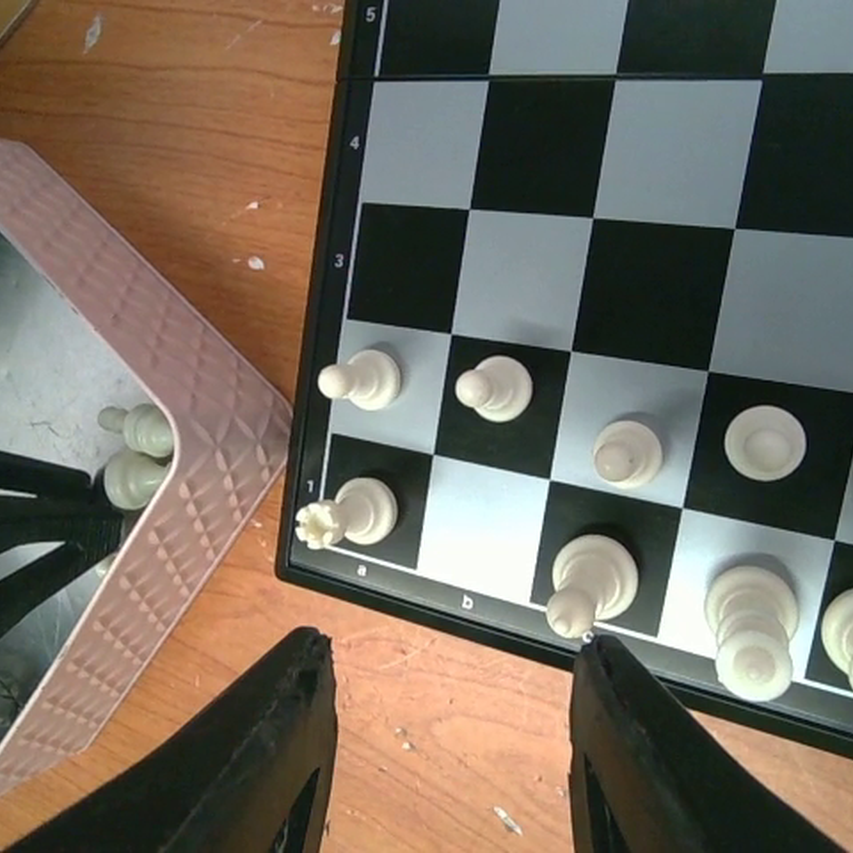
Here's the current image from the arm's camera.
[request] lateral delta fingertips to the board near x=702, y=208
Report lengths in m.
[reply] Right 0.053 meters
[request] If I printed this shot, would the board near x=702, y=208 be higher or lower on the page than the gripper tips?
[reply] Higher
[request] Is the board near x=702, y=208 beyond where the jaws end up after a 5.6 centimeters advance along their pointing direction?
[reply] Yes
